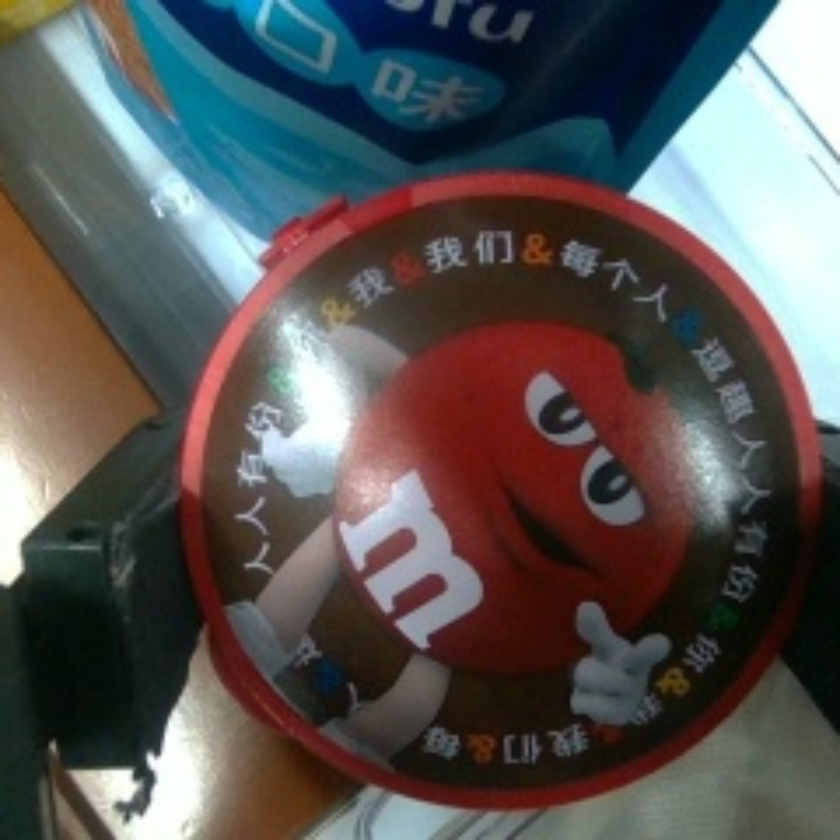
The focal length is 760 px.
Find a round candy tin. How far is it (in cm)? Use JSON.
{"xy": [502, 453], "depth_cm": 7.7}
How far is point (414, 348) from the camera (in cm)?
7.7
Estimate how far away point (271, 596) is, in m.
0.080
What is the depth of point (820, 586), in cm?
8.0
